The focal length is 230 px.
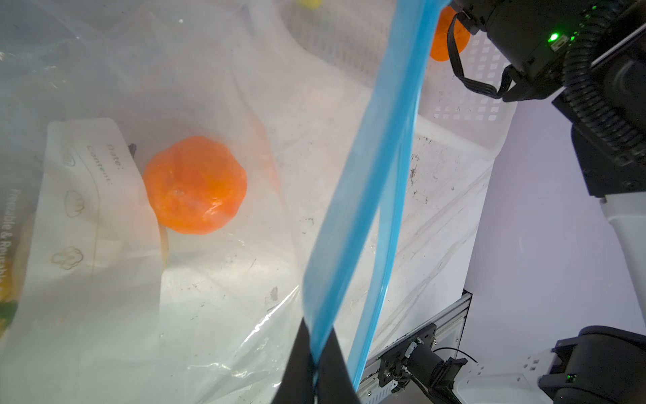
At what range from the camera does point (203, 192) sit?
0.518ft

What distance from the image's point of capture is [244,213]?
0.746 feet

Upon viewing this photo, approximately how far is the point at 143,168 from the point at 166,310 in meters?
0.12

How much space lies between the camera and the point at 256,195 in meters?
0.23

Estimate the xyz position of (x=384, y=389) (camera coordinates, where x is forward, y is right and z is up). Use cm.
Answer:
(48.5, 14.3, -38.0)

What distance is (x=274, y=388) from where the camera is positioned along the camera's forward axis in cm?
30.4

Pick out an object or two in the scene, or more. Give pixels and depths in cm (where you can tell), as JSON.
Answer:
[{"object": "ball", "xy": [193, 185], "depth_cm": 15.6}, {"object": "zipper", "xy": [370, 175]}, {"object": "label", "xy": [94, 209], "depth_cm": 16.3}, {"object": "green light", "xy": [553, 37], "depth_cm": 13.3}]

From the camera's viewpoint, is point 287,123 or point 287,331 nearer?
point 287,123

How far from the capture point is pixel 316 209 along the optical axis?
279 mm

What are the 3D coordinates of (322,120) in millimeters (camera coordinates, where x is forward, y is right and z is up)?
(256, 6, 82)

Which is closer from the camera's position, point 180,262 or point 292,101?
point 180,262

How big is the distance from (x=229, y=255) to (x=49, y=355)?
0.14 m

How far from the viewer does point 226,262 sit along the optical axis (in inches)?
8.98

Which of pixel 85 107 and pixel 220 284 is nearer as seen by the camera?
pixel 85 107

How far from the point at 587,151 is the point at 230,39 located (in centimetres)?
25.7

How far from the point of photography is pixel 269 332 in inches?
10.96

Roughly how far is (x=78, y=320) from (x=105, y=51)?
182 millimetres

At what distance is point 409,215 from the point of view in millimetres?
402
